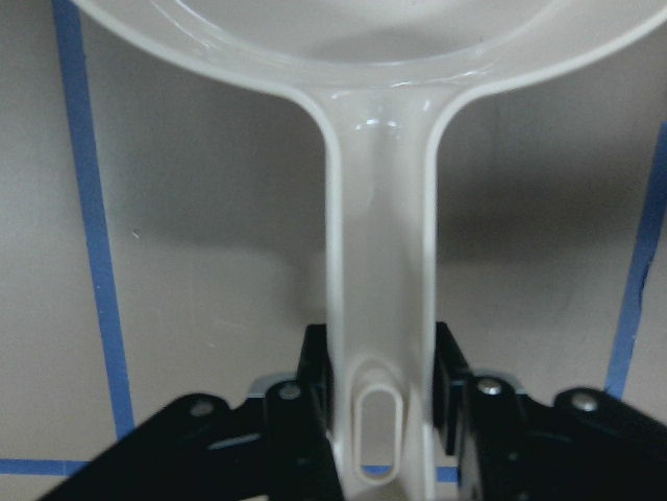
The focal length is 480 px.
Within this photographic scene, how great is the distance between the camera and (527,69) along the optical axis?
0.470ft

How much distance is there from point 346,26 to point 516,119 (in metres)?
0.080

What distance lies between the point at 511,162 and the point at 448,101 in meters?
0.071

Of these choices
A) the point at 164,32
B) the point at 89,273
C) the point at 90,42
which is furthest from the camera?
the point at 89,273

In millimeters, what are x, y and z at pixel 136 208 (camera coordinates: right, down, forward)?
(-86, -18, 205)

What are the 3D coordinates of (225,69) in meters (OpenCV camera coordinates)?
(-0.033, -0.052, 0.141)

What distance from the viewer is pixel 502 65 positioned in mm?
155

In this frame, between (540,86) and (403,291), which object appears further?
(540,86)

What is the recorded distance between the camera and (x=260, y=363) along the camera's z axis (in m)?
0.220

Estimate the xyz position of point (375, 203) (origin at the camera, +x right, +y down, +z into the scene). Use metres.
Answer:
(0.012, -0.015, 0.154)

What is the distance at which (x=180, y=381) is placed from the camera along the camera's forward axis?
0.223m

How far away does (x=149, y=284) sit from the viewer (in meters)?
0.213

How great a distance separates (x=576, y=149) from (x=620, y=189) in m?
0.026

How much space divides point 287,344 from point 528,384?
4.44 inches

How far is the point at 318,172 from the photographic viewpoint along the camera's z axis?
201 mm

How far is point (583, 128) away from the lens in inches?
7.79

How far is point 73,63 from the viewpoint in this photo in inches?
7.59

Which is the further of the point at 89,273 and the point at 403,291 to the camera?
the point at 89,273

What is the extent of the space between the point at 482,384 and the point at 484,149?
4.64 inches

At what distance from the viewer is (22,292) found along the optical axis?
21.4 centimetres

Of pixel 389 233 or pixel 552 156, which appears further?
pixel 552 156

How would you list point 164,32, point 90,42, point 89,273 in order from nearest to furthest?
point 164,32
point 90,42
point 89,273

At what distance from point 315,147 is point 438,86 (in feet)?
0.215
